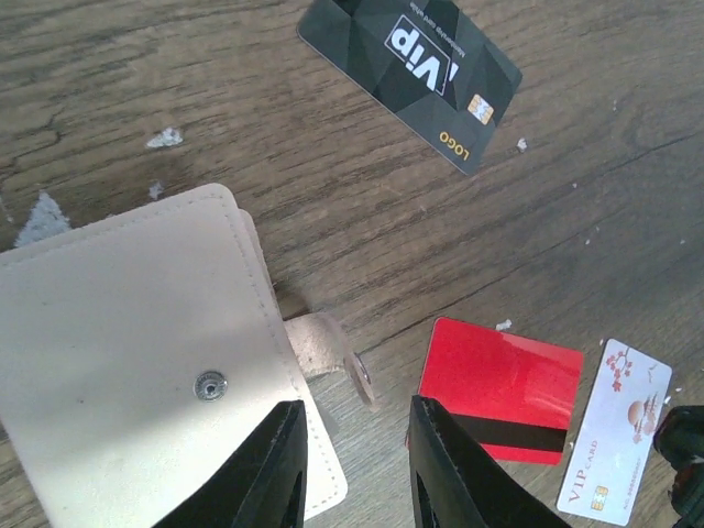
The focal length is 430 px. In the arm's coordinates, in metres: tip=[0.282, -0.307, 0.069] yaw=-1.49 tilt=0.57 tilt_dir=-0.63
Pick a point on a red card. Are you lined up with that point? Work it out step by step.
Red card: at (507, 385)
Where the gripper would land: (312, 383)
Error right in the image ≈ 0.095 m
Error up in the image ≈ -0.019 m
Image right, in the arm's axes = (cos(yaw), sin(yaw)) = (cos(-1.49), sin(-1.49)) = (0.081, -0.997)
Image up, in the arm's axes = (-sin(yaw), cos(yaw)) = (0.997, 0.081)
Move = error right × image right + error up × image up = 0.095 × (0.081, -0.997) + (-0.019) × (0.997, 0.081) = (-0.011, -0.096) m
Target = tip + move = (0.282, -0.307) + (-0.011, -0.096) = (0.271, -0.403) m
Length of the move = √((-0.011)² + (-0.096)²) = 0.097 m
Lined up (within 0.02 m)? 0.097 ≥ 0.02, so no
